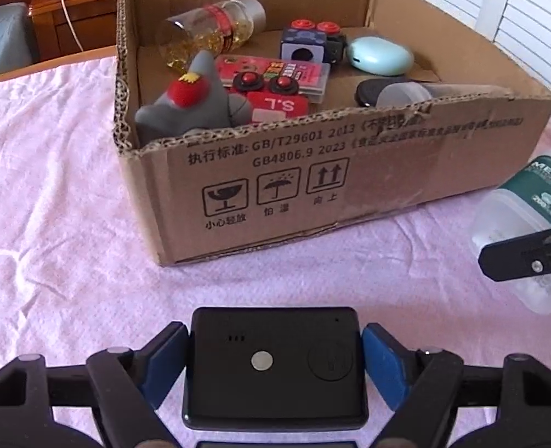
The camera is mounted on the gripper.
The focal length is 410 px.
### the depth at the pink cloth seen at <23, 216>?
approximately 221mm

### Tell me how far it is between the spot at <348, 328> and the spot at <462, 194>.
approximately 155mm

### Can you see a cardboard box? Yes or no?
yes

